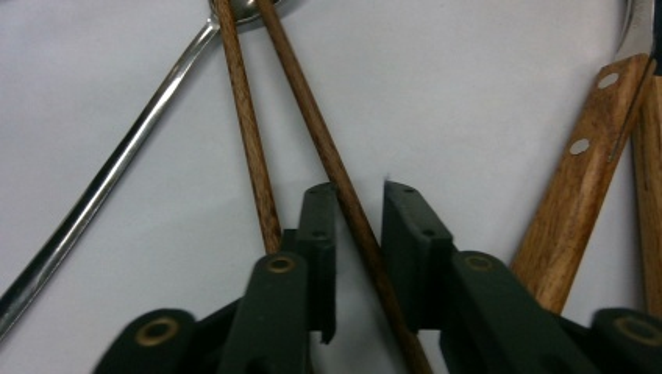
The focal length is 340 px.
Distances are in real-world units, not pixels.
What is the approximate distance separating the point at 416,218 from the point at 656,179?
0.297 ft

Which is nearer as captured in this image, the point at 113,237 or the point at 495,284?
the point at 495,284

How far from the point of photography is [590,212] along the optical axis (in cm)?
10.1

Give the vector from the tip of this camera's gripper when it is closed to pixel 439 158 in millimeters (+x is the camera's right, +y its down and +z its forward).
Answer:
(28, -18, 4)

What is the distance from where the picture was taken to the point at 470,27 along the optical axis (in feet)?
0.417

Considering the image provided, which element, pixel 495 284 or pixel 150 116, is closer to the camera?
pixel 495 284

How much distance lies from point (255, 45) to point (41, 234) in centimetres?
9.7

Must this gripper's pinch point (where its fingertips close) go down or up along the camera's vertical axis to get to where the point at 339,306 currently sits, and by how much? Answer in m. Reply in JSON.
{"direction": "down", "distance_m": 0.031}

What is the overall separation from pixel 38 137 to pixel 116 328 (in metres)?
0.072

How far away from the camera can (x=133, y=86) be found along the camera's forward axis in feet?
0.398

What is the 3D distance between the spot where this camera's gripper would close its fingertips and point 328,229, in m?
0.042

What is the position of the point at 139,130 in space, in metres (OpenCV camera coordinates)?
(-0.067, -0.020, 0.118)

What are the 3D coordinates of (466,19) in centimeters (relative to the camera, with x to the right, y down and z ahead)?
(5.1, -6.4, 12.8)

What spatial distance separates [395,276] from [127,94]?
0.366ft

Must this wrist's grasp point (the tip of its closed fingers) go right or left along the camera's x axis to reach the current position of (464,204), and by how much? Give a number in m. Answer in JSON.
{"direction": "right", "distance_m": 0.036}

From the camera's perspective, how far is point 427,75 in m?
0.123

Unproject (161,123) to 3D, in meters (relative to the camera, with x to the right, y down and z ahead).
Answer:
(-0.060, -0.022, 0.119)

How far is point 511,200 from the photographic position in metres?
0.115

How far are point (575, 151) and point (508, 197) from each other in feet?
0.084

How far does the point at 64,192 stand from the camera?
0.114 metres

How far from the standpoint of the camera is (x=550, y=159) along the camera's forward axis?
0.118m

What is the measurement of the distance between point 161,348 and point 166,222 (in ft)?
0.223

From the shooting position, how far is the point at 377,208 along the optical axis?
10.3 centimetres

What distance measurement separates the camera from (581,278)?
4.37 inches
